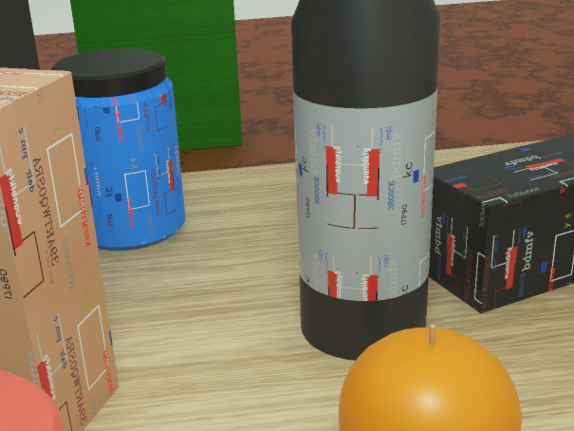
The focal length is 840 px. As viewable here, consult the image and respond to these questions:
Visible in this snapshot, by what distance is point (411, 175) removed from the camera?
0.44m

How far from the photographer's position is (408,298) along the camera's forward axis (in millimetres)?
470

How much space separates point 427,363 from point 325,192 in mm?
124

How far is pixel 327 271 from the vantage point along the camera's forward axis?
46.2 centimetres

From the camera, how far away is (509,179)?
1.716ft

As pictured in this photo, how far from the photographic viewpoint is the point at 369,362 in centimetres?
36.4

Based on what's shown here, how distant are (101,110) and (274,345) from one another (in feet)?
0.66

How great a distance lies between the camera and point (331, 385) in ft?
1.50

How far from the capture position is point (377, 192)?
434 millimetres

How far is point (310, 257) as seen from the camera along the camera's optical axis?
1.537 ft

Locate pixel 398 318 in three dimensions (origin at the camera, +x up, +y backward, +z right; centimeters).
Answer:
(-5.8, -47.1, 6.2)

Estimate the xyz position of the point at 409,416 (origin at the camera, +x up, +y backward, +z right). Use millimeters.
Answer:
(-81, -339, 50)

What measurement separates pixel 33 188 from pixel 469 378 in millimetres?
204
